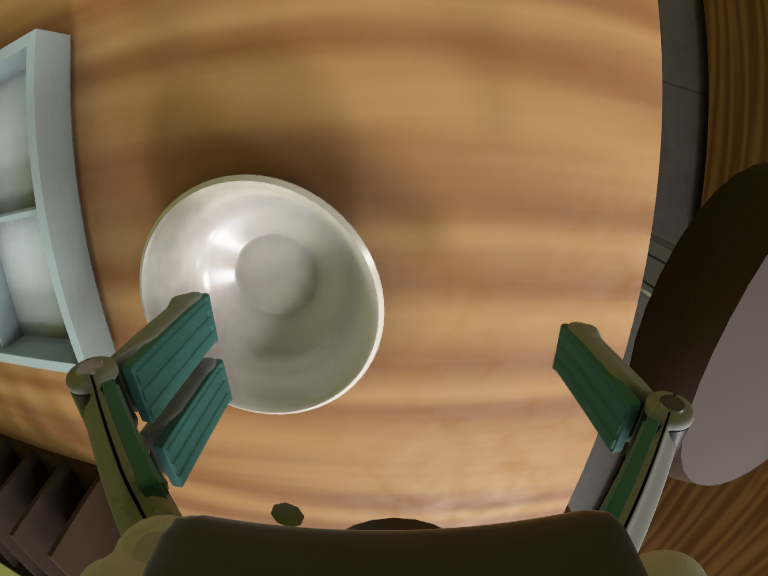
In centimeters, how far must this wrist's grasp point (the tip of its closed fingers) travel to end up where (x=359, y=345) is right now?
2.5

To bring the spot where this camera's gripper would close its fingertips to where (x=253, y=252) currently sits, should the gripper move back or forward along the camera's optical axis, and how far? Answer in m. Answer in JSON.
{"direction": "forward", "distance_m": 0.040}

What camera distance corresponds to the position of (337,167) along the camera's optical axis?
6.46 inches

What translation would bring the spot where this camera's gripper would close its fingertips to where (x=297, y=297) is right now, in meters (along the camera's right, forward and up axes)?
(-0.042, 0.048, 0.017)

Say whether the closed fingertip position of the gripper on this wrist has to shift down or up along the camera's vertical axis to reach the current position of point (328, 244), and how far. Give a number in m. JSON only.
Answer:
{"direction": "up", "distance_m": 0.040}

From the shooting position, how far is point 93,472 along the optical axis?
0.244 metres

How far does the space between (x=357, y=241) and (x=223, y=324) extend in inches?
3.49

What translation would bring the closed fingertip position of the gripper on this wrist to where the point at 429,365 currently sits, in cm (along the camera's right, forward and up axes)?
(2.2, 7.0, -1.9)

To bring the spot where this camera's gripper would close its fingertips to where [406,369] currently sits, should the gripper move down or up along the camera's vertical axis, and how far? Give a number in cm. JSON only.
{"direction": "down", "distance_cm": 2.2}

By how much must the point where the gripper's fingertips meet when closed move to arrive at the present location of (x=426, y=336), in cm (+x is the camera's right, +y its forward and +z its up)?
(2.0, 6.4, -0.3)

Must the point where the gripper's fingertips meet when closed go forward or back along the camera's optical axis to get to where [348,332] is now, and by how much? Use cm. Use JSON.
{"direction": "forward", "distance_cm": 3.7}

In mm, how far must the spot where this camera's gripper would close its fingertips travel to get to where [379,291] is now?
21

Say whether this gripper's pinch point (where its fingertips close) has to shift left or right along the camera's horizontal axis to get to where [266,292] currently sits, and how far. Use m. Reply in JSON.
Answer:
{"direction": "left", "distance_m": 0.057}

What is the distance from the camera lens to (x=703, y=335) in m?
0.233

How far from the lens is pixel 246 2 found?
5.29 inches

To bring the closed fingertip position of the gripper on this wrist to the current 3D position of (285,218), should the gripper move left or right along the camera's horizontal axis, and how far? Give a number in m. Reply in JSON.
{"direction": "left", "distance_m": 0.044}

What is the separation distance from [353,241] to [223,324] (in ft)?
0.288

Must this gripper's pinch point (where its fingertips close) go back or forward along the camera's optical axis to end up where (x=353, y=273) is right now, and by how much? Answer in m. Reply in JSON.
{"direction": "forward", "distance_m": 0.032}

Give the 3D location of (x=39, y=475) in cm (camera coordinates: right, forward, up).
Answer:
(-33.2, 24.0, -18.1)

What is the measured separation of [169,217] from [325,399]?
94mm
